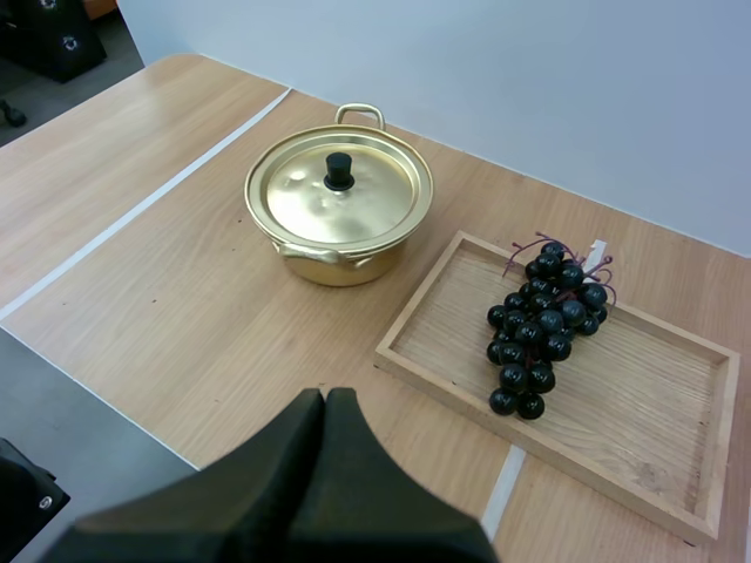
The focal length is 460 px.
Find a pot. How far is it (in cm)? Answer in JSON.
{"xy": [338, 211], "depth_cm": 39.1}
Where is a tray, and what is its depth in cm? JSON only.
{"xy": [657, 470], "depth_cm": 33.2}
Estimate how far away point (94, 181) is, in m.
0.52
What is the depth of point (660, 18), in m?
0.37
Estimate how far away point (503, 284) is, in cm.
43.1
